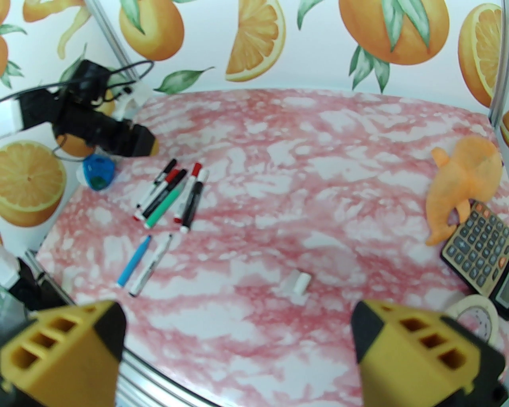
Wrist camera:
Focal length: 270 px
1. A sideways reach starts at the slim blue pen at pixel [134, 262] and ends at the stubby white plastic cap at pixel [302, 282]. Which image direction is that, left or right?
right
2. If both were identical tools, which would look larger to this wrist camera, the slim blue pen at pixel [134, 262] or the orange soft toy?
the orange soft toy
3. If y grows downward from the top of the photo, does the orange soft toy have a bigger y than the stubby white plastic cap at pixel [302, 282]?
no
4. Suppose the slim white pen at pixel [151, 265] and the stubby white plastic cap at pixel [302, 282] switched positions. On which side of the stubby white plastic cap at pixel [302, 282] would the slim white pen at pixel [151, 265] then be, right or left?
right
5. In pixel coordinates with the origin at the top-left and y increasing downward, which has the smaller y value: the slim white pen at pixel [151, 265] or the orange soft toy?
the orange soft toy
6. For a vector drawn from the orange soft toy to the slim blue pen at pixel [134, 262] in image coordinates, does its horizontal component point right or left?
left
